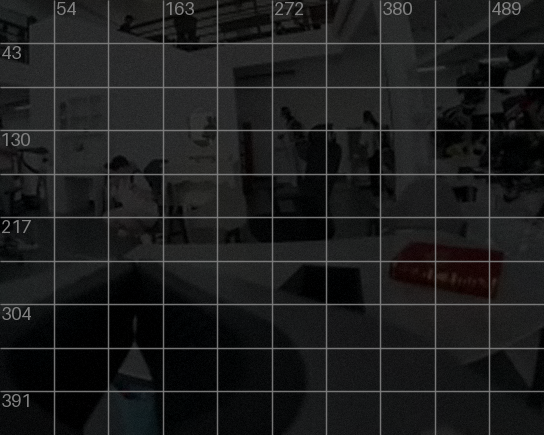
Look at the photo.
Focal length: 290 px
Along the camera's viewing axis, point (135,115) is 3.8 m out.
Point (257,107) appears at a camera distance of 6.0 m.
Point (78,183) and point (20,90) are 2.6 m apart.
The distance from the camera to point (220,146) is 4.0 m.
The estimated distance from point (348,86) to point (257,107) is 1.9 m.
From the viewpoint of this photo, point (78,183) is 4.0 m away.
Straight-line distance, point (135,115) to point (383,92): 4.9 m.
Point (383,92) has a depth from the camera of 5.9 m.
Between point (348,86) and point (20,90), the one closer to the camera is point (20,90).
